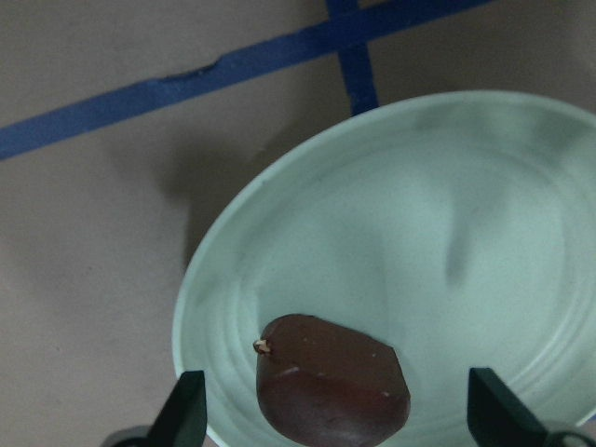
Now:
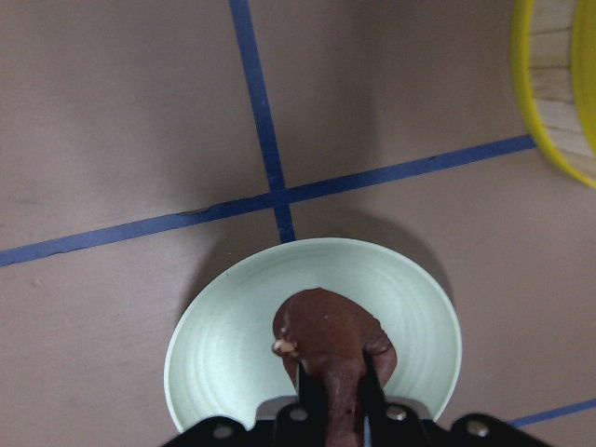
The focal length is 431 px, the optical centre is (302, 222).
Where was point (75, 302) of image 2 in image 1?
[17, 254]
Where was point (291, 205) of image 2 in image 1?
[369, 44]
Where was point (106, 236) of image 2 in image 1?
[39, 133]
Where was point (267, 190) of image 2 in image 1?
[325, 16]
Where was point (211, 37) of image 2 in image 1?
out of view
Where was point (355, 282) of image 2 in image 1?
[486, 187]
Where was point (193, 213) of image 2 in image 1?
[187, 76]
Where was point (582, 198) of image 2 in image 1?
out of view
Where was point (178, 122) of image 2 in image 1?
out of view
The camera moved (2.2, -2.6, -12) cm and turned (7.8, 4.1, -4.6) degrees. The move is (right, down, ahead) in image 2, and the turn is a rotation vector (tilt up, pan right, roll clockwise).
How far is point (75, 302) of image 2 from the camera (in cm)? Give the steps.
Same point in image 1: (17, 254)
Lens distortion: small
Without the rotation = (17, 254) rotated by (-7.8, -4.1, 4.6) degrees = (-39, 291)
Parallax in x = -39 − 75 = -114 px
Pixels from centre = -39 − 302 = -341 px
Depth = (focal length × move right − pixels from centre × move ahead) / parallax = (431 × 2.2 − (-341) × (-12)) / (-114) = (948.2 − 4092) / (-114) = -3143.8 / (-114) = 27.6 cm
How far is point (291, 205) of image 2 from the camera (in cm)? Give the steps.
Same point in image 1: (369, 44)
Lens distortion: small
Without the rotation = (369, 44) rotated by (-7.8, -4.1, 4.6) degrees = (346, 115)
Parallax in y = 115 − 205 = -90 px
Pixels from centre = 115 − 222 = -107 px
Depth = (focal length × move down − pixels from centre × move ahead) / parallax = (431 × (-2.6) − (-107) × (-12)) / (-90) = (-1120.6 − 1284) / (-90) = -2404.6 / (-90) = 26.7 cm
